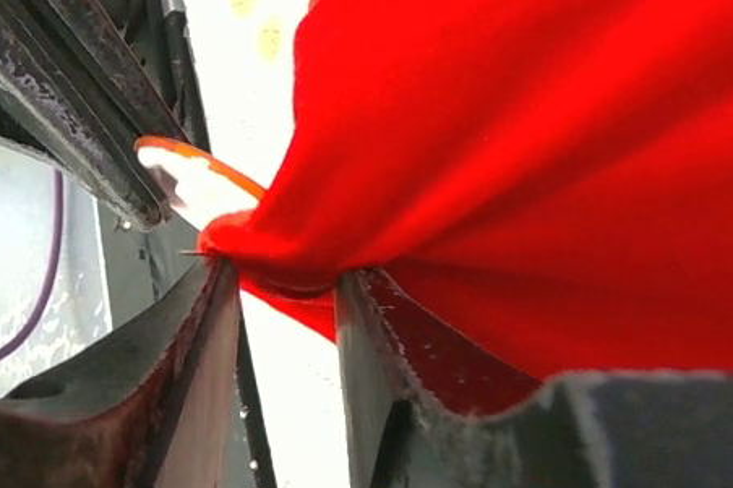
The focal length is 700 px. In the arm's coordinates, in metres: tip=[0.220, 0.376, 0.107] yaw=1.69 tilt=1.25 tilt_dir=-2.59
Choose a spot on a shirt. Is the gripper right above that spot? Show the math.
Shirt: at (649, 91)
Spot straight below the gripper: (546, 256)
Offset right in the picture ≈ 0.056 m
Offset up in the picture ≈ 0.031 m
Picture right, in the arm's axes = (cos(yaw), sin(yaw)) = (cos(1.69), sin(1.69)) = (-0.119, 0.993)
Picture up, in the arm's axes = (-sin(yaw), cos(yaw)) = (-0.993, -0.119)
Move = offset right × picture right + offset up × picture up = 0.056 × (-0.119, 0.993) + 0.031 × (-0.993, -0.119) = (-0.037, 0.052) m
New position = tip + move = (0.220, 0.376) + (-0.037, 0.052) = (0.183, 0.428) m
Distance to move = √((-0.037)² + 0.052²) = 0.064 m
Lined up (within 0.02 m)? 0.064 ≥ 0.02, so no
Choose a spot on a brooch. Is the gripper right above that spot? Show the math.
Brooch: at (205, 164)
Spot straight below the gripper: (546, 256)
Offset right in the picture ≈ 0.012 m, ignoring height (the point only appears left of the landing spot because of the viewpoint)
Offset up in the picture ≈ 0.015 m
Picture right, in the arm's axes = (cos(yaw), sin(yaw)) = (cos(1.69), sin(1.69)) = (-0.119, 0.993)
Picture up, in the arm's axes = (-sin(yaw), cos(yaw)) = (-0.993, -0.119)
Move = offset right × picture right + offset up × picture up = 0.012 × (-0.119, 0.993) + 0.015 × (-0.993, -0.119) = (-0.016, 0.010) m
New position = tip + move = (0.220, 0.376) + (-0.016, 0.010) = (0.204, 0.386) m
Distance to move = √((-0.016)² + 0.010²) = 0.019 m
Lined up (within 0.02 m)? 0.019 < 0.02, so yes
